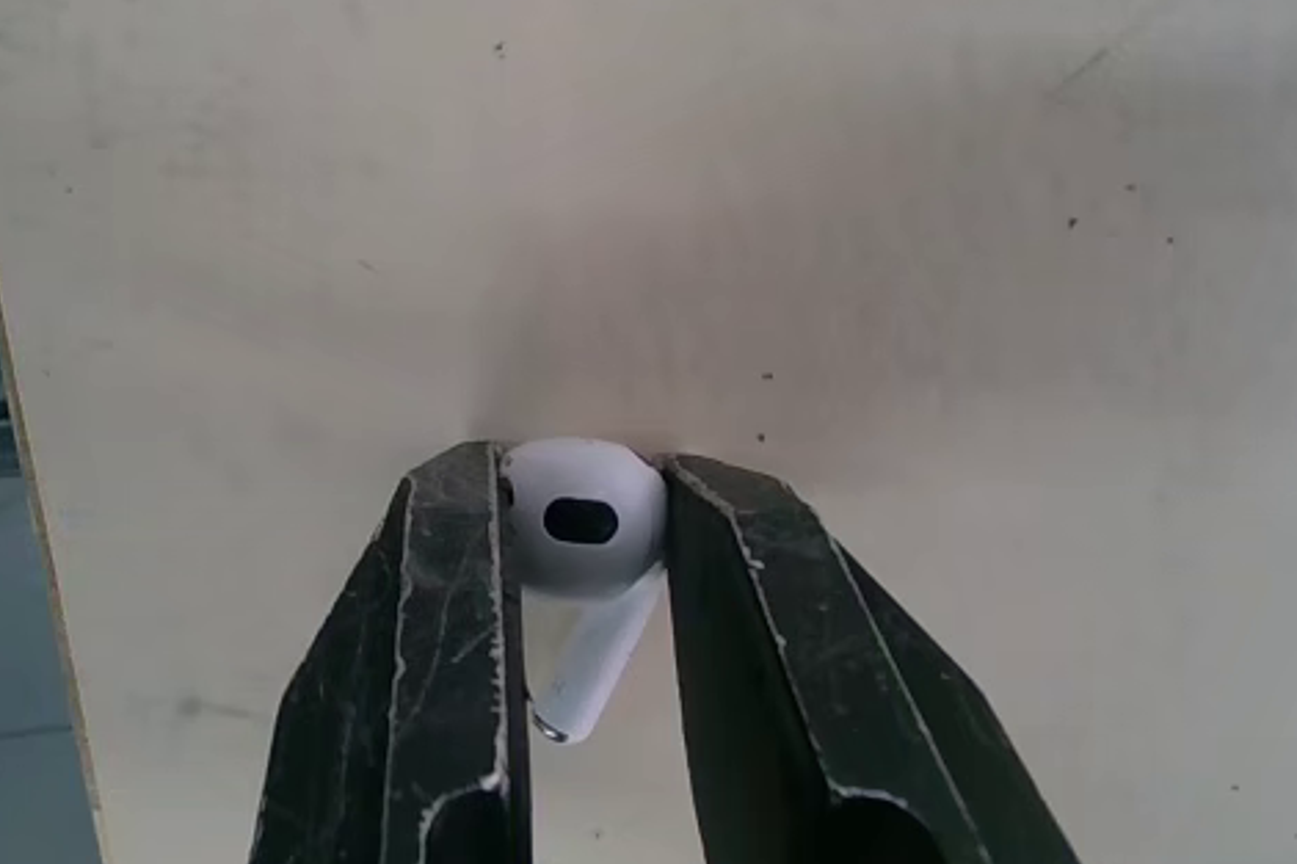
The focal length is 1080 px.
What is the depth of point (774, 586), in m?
0.076
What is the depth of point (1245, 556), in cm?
10.4
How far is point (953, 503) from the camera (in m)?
0.103
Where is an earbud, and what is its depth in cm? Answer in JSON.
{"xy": [586, 501], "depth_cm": 9.6}
